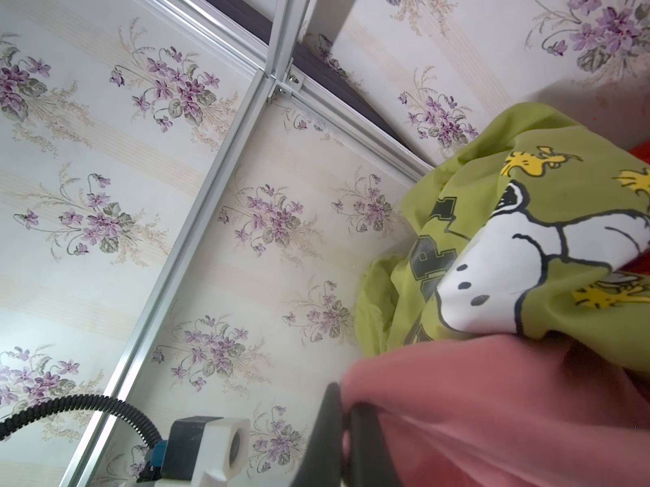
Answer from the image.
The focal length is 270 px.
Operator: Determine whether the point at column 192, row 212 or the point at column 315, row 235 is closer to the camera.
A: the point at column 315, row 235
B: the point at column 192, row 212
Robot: B
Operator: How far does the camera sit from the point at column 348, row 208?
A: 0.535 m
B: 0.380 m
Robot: A
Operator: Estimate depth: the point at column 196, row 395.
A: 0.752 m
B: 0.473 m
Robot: B
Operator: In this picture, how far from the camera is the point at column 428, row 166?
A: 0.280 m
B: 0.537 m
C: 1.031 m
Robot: B
